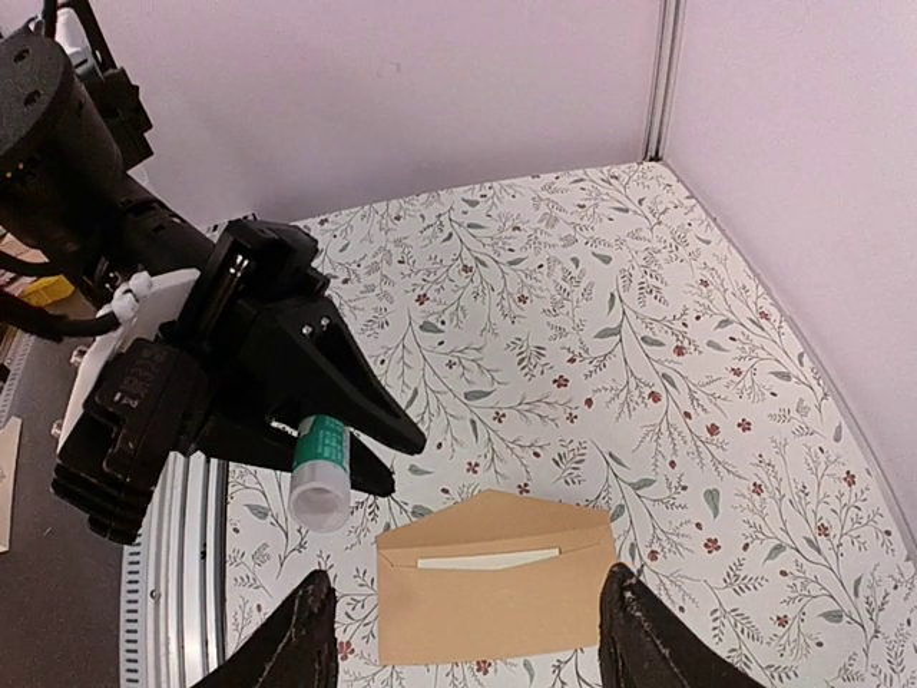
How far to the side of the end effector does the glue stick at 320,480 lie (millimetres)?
Left by 42 millimetres
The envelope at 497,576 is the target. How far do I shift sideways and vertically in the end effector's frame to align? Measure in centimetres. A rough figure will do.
Right by 3 centimetres, then down by 27 centimetres
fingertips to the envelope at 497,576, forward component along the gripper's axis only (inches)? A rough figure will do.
Approx. 8 inches
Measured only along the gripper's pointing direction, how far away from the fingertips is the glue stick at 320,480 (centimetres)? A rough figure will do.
Approx. 4 centimetres
